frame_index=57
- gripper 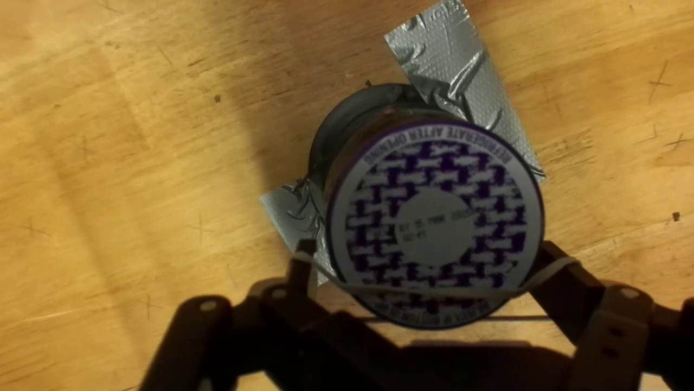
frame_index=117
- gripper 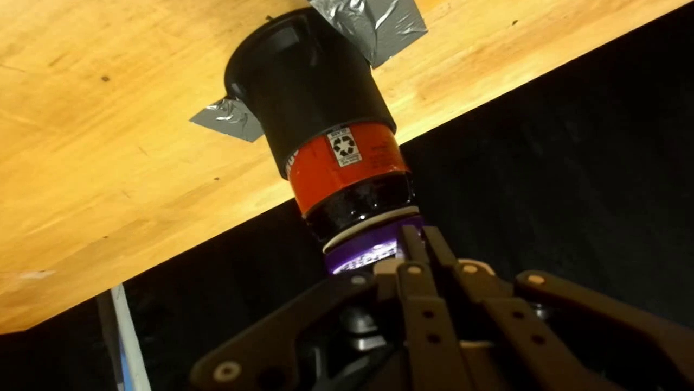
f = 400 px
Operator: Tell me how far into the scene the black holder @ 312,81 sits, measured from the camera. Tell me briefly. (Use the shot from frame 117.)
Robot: The camera is separated from the black holder @ 312,81 by 0.233 meters.
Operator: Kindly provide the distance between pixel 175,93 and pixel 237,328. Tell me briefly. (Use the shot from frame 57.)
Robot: The segment joining pixel 175,93 and pixel 237,328 has a length of 0.182 meters.
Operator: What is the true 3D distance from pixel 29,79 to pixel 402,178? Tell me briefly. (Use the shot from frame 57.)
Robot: Between pixel 29,79 and pixel 402,178, the distance is 0.247 meters.
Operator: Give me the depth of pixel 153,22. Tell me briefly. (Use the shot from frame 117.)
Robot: The range from the camera to pixel 153,22 is 0.194 meters.
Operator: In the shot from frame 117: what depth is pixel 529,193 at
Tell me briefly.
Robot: Looking through the camera, pixel 529,193 is about 0.759 meters away.
